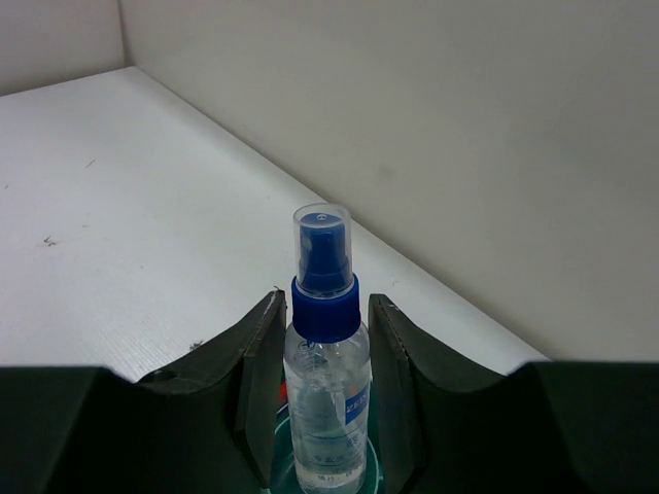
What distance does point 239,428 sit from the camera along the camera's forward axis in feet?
0.24

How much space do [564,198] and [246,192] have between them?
356 mm

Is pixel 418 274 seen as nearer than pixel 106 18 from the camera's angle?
Yes

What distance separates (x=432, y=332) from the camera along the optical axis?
435 millimetres

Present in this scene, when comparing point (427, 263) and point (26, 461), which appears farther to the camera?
point (427, 263)

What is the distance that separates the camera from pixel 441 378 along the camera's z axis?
2.81 inches

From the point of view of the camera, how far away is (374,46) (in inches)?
15.61

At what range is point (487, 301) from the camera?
1.514ft

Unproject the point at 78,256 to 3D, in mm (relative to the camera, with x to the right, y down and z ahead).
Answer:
(-250, 12, 406)

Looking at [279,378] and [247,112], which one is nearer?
[279,378]

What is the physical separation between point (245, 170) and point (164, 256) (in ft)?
0.59

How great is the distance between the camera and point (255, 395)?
90 mm

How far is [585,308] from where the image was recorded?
393 millimetres

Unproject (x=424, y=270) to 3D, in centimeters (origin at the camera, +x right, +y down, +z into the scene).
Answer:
(12.1, 3.0, 49.8)

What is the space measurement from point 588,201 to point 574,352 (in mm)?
175

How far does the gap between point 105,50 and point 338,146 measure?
0.44 m

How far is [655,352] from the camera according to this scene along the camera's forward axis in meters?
0.37

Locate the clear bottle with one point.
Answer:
[327, 402]
